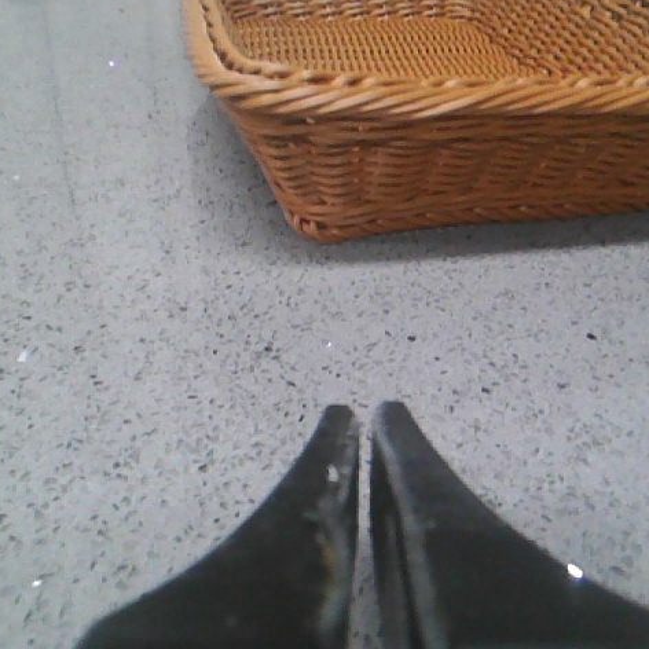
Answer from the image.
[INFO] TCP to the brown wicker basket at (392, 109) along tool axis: 4.1in
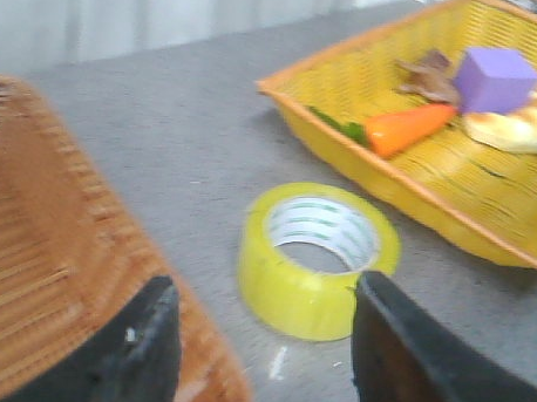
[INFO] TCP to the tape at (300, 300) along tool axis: 8.9in
